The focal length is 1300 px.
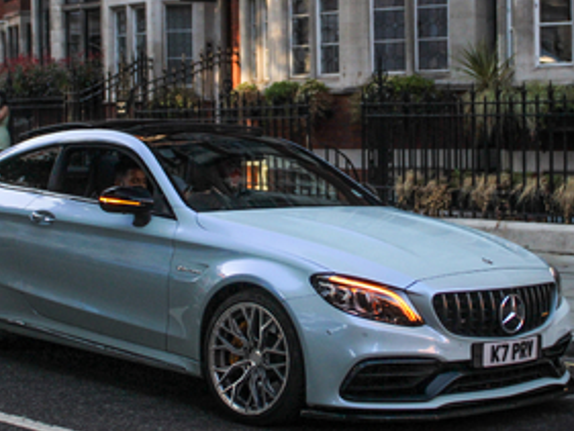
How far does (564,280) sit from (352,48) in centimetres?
645

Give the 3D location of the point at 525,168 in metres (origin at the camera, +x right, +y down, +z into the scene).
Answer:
(2.56, -0.50, 13.82)

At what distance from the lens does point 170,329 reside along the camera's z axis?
683 centimetres

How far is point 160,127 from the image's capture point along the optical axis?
7860 mm

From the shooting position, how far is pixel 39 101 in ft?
72.9

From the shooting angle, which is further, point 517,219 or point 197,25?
point 197,25

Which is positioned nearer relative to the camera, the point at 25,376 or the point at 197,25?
the point at 25,376

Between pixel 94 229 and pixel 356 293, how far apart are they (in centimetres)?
191

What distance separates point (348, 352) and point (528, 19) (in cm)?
998

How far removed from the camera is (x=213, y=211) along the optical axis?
6.97m

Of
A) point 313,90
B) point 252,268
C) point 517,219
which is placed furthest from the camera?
point 313,90

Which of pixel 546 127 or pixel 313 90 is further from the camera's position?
pixel 313 90

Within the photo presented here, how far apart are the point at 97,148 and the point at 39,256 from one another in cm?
73

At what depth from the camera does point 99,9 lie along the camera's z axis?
26029 mm

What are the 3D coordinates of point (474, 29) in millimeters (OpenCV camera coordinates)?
(2360, -2335, 16218)

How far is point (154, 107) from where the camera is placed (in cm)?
1973

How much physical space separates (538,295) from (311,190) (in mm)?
1683

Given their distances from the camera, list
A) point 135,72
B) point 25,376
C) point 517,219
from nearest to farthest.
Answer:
point 25,376
point 517,219
point 135,72

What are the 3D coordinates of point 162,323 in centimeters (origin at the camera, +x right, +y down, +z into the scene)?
(-66, 57, 688)

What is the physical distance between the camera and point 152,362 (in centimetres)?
696

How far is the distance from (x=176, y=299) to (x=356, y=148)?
10233 millimetres

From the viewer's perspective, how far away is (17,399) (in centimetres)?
706

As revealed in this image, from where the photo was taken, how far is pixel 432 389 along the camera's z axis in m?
6.11
